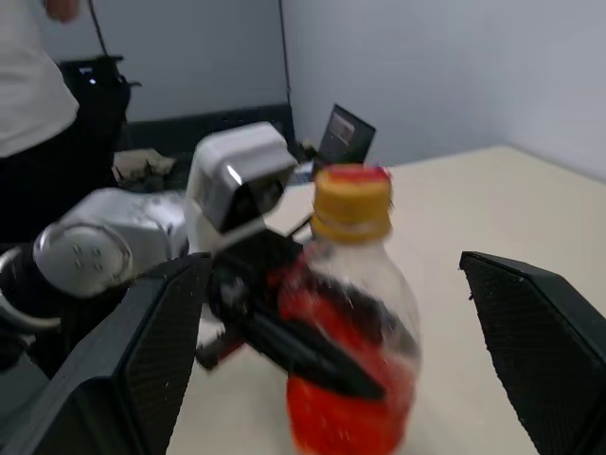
(1) Where along the depth axis is the spot at pixel (383, 436), counting from the camera?
[A] 0.17 m
[B] 0.31 m
Solution: [A] 0.17 m
(2) Checking: how far is the spot at pixel (553, 409) from the spot at pixel (383, 436)?
[A] 0.12 m
[B] 0.45 m
[C] 0.23 m
Solution: [A] 0.12 m
(3) closer one? the spot at pixel (553, 409) / the spot at pixel (33, 266)
[A] the spot at pixel (33, 266)
[B] the spot at pixel (553, 409)
Solution: [B] the spot at pixel (553, 409)
(4) If I'm looking through this camera, how far away is the spot at pixel (221, 149)?
[A] 0.08 m
[B] 0.17 m
Solution: [B] 0.17 m
(5) The spot at pixel (382, 233) and the spot at pixel (509, 261): which one is nearer to the camera?
[A] the spot at pixel (509, 261)
[B] the spot at pixel (382, 233)
Solution: [A] the spot at pixel (509, 261)
(6) What distance separates the spot at pixel (377, 202) from the camera?
[A] 0.25 m
[B] 0.08 m
[C] 0.14 m
[D] 0.04 m
Solution: [C] 0.14 m
(7) Can you measure the spot at pixel (377, 202) to the spot at pixel (33, 266)?
[A] 0.55 m
[B] 0.25 m
[C] 0.05 m
[D] 0.12 m
Solution: [B] 0.25 m
(8) The spot at pixel (382, 233) from the spot at pixel (509, 261), distance?
[A] 0.06 m
[B] 0.02 m
[C] 0.03 m
[D] 0.11 m
Solution: [A] 0.06 m
